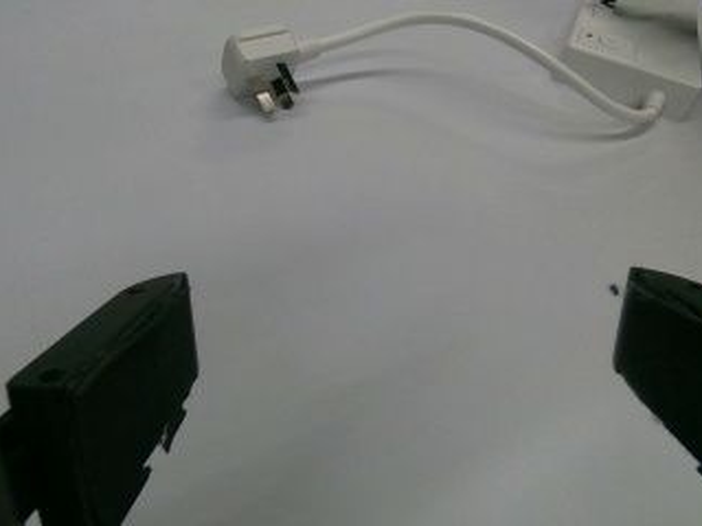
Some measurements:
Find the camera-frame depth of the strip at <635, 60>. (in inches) 11.8 in
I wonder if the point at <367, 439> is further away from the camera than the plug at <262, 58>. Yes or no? no
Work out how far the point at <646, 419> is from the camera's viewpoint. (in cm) 16.6 cm
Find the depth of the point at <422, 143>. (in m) 0.257 m
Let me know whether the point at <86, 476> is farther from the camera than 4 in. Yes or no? no
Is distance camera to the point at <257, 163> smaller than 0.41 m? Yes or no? yes
